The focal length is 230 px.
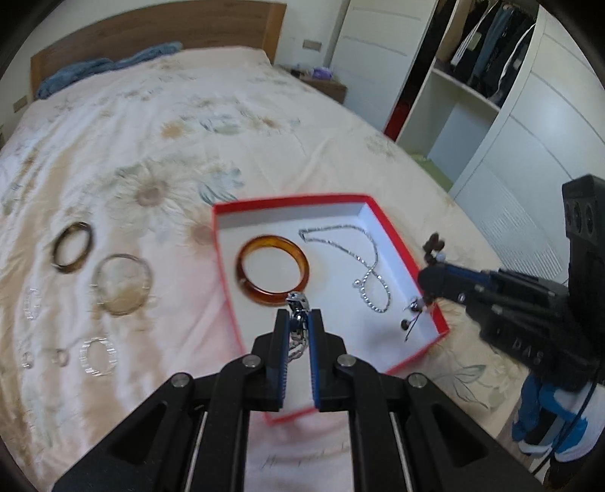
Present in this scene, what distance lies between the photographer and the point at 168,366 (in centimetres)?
16.3

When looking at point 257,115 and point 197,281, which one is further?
point 257,115

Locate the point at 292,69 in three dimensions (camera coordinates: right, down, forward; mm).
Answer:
(-49, -1378, 1327)

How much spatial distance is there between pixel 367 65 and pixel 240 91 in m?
1.196

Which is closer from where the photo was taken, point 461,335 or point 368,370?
point 368,370

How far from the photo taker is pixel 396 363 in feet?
0.683

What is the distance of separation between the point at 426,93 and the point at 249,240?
59.72 inches

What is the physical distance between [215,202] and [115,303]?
169 millimetres

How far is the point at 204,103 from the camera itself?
470mm

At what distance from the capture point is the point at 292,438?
0.481ft

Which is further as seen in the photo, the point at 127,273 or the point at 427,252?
the point at 127,273

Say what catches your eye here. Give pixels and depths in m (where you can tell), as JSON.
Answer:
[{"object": "clear bangle", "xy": [122, 283]}, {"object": "amber bangle", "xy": [273, 269]}, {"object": "red box", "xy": [222, 265]}, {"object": "bed", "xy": [151, 125], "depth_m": 0.369}, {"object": "dark bangle", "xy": [73, 247]}, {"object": "silver link bracelet", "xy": [297, 309]}]

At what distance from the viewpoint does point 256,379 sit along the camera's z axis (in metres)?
0.074

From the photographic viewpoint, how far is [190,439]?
4.4cm

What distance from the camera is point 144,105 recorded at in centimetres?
43.6

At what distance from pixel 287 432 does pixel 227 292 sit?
0.131 meters

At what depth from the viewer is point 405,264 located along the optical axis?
0.258 metres

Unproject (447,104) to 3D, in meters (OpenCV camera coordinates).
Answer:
(1.045, -1.062, 1.134)
